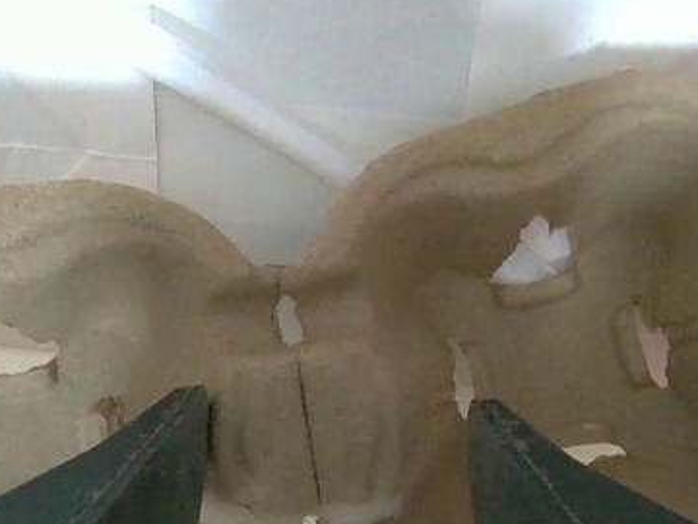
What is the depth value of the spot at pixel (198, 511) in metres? 0.138m.
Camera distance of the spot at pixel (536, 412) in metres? 0.152m.
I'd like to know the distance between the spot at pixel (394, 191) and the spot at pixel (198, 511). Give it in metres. 0.069m.
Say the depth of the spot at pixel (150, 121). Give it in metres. 0.175m.
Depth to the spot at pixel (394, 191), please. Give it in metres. 0.138m.
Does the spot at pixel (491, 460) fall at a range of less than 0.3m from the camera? Yep.
